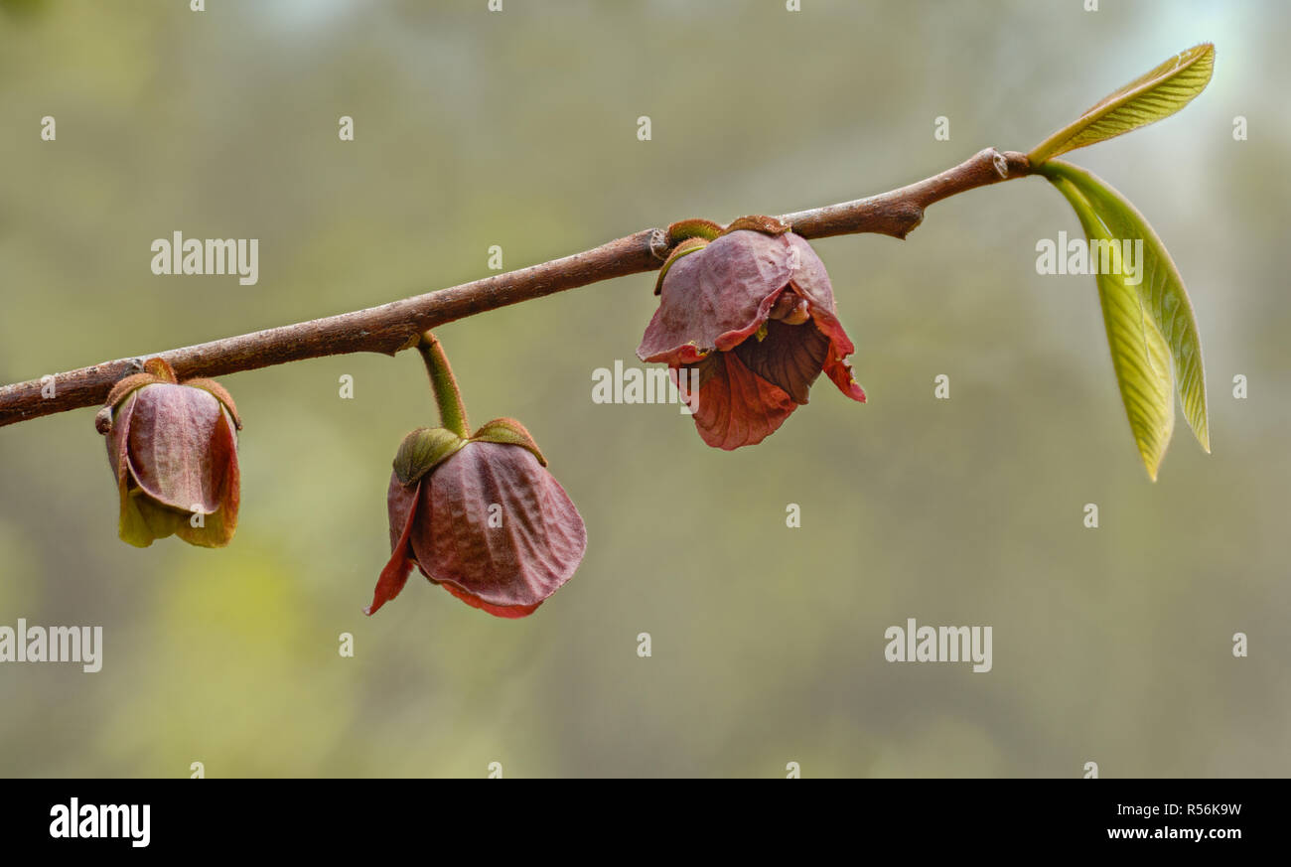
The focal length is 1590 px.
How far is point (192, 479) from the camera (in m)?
0.243
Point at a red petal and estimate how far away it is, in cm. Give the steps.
Pixel: (396, 544)
Edge pixels: (374, 613), (398, 477)
Size in pixels = sqrt((398 - 374)**2 + (613 - 477)**2) = 138 px
True size ~ 2.2 cm
Depth = focal length * true size / size in pixels = 1590 * 2.2 / 138 = 25.3 cm
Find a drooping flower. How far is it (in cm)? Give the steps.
Pixel: (477, 511)
Edge pixels: (422, 339), (525, 615)
Size in pixels = sqrt((525 - 422)**2 + (615 - 339)**2) = 295 px
True size ~ 4.7 cm
Depth = focal length * true size / size in pixels = 1590 * 4.7 / 295 = 25.3 cm
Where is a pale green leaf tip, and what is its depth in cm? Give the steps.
Pixel: (1128, 102)
Edge pixels: (1031, 162), (1214, 59)
Size in pixels = sqrt((1214 - 1031)**2 + (162 - 59)**2) = 210 px
True size ~ 3.1 cm
Depth = focal length * true size / size in pixels = 1590 * 3.1 / 210 = 23.5 cm
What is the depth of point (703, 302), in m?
0.230
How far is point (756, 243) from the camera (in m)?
0.232
